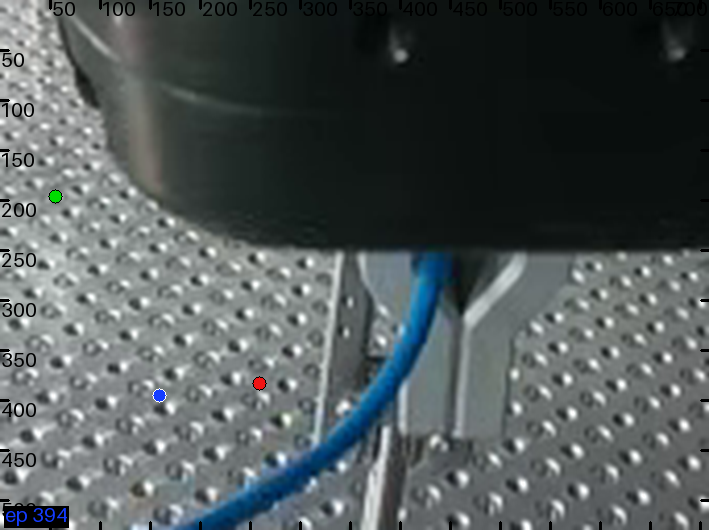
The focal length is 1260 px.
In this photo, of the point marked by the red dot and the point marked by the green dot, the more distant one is the point marked by the green dot.
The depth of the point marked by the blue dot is 0.43 metres.
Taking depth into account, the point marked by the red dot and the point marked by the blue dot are 0.04 metres apart.
